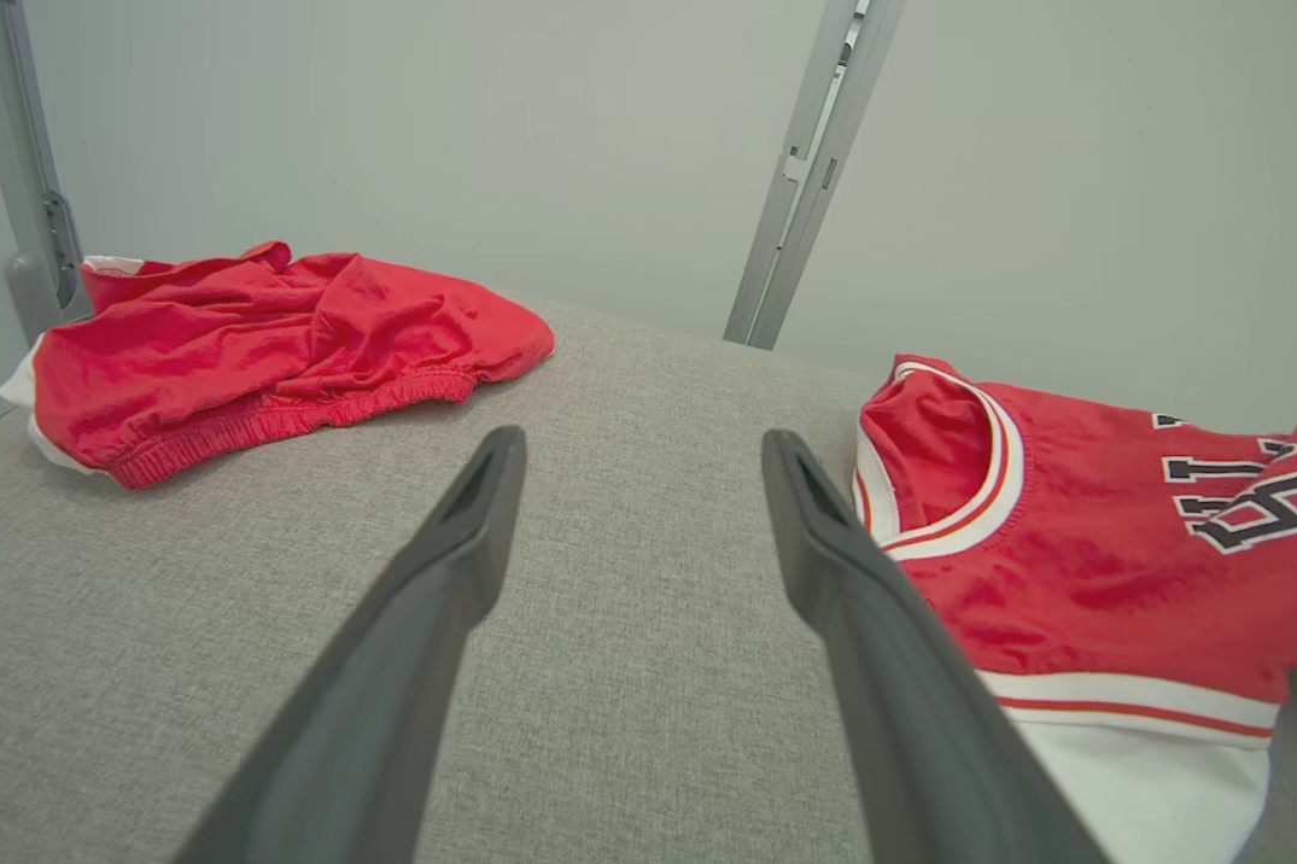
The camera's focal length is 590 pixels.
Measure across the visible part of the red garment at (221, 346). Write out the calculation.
Actual size ~ 25.6 cm
Edge pixels: (37, 396), (467, 281)
Size in pixels = sqrt((467 - 37)**2 + (396 - 281)**2) = 445 px
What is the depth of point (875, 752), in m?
0.062
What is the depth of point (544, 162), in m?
0.741
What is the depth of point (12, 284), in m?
0.609
